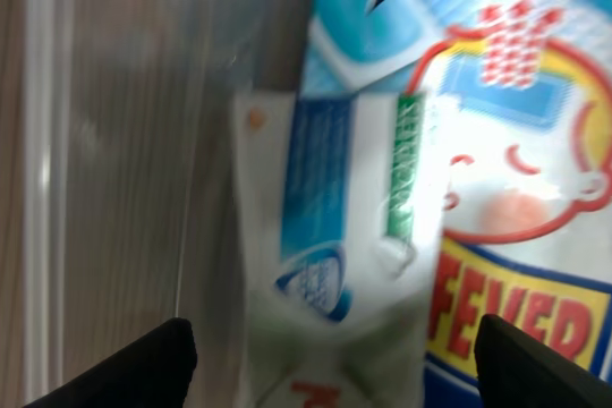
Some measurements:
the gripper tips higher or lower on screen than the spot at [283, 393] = higher
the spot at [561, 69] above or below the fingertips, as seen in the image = above
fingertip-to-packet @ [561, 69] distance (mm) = 89
